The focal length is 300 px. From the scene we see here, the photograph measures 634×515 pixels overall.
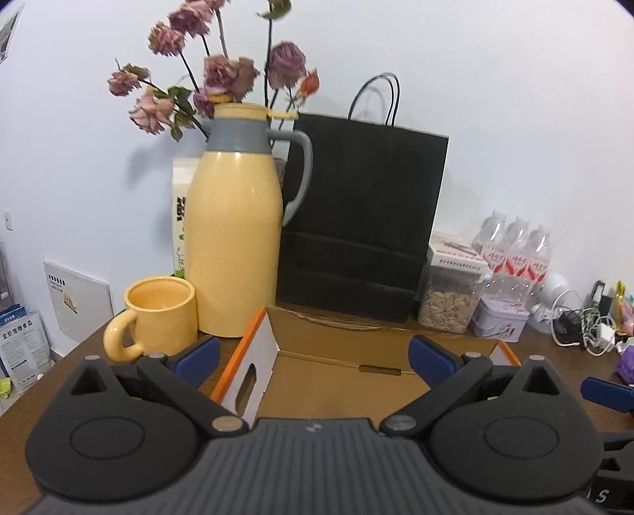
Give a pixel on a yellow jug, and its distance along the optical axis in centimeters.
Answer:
(234, 253), 36.4 centimeters

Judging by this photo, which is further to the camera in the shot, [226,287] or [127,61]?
[127,61]

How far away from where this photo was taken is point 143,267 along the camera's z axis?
71.2cm

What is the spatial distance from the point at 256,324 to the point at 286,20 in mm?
595

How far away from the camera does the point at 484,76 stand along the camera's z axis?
1.441 ft

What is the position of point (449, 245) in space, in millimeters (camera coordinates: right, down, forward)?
(234, -34, 477)

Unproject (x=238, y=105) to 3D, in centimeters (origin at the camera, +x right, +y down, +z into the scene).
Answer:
(-9.5, -19.6, 31.9)

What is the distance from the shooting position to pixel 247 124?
1.094ft

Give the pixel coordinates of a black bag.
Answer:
[360, 226]

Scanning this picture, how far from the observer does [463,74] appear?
44.8 cm

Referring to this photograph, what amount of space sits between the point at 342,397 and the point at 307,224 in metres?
0.285

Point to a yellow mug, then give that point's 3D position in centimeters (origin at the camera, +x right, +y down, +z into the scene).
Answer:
[160,317], at (-18.0, 6.1, 30.7)

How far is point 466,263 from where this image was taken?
0.419 meters

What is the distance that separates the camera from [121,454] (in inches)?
1.60

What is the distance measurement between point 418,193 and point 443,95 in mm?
239

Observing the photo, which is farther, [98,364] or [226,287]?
[226,287]

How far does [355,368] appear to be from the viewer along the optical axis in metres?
0.375

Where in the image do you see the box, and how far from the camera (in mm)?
[337, 390], 335 mm

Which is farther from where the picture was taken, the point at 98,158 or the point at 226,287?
the point at 98,158

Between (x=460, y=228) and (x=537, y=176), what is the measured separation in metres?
0.225

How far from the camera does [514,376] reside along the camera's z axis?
7.2 centimetres
